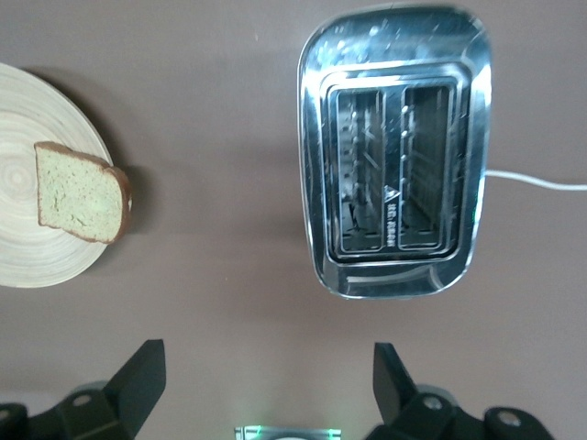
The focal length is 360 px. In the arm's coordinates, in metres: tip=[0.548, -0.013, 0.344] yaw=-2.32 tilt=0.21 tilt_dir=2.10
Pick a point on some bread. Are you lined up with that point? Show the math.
Bread: at (83, 192)
Going straight down, the gripper lands at: (300, 186)
Offset right in the picture ≈ -0.281 m
Offset up in the picture ≈ 0.005 m
Picture right, in the arm's axes = (cos(yaw), sin(yaw)) = (cos(-2.32), sin(-2.32)) = (-0.681, -0.732)
Picture up, in the arm's axes = (-sin(yaw), cos(yaw)) = (0.732, -0.681)
Move = offset right × picture right + offset up × picture up = -0.281 × (-0.681, -0.732) + 0.005 × (0.732, -0.681) = (0.195, 0.202) m
New position = tip + move = (0.548, -0.013) + (0.195, 0.202) = (0.743, 0.189) m
Length of the move = √(0.195² + 0.202²) = 0.281 m
Lined up (within 0.02 m)? 0.281 ≥ 0.02, so no
